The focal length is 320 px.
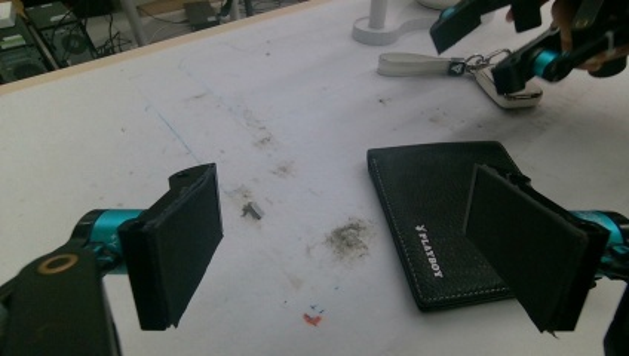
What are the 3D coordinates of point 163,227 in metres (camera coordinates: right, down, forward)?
(-0.033, 0.011, 0.070)

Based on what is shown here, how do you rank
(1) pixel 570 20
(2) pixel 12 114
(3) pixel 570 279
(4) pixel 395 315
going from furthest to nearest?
(2) pixel 12 114 → (1) pixel 570 20 → (4) pixel 395 315 → (3) pixel 570 279

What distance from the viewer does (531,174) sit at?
23.8 centimetres

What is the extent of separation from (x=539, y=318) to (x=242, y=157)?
214 mm

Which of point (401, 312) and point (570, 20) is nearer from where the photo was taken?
point (401, 312)

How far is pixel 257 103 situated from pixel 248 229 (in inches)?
5.76

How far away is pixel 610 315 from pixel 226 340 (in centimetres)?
19.8

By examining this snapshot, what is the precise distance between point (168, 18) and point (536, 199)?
2.598m

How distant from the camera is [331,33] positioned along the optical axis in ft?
1.382

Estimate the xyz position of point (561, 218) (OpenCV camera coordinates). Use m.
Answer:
(0.053, 0.009, 0.069)

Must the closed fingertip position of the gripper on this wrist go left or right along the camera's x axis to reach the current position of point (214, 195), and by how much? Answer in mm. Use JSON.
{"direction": "left", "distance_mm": 40}

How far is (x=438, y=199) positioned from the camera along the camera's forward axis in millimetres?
204

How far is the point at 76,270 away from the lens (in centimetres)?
6.1

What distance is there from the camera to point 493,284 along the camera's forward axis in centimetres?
16.5

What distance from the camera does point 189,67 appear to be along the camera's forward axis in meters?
0.359

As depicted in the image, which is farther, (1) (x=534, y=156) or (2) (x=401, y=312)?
(1) (x=534, y=156)

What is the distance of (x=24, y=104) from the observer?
30.8 cm

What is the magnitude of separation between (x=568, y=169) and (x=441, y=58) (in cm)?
16.4

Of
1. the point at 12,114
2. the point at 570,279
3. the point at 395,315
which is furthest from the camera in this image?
the point at 12,114

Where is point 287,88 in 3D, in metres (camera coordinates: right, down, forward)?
(-0.028, -0.091, 0.326)

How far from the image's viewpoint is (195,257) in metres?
0.085

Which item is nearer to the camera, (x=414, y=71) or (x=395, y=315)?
(x=395, y=315)

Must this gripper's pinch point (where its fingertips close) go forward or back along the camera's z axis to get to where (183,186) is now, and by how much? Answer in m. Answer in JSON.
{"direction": "back", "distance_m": 0.027}

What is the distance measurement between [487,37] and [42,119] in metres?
0.501

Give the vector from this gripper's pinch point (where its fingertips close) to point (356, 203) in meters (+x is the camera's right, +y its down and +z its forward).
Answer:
(0.019, 0.010, 0.106)

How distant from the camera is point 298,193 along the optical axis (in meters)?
0.226

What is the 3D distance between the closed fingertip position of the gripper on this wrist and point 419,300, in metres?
0.084
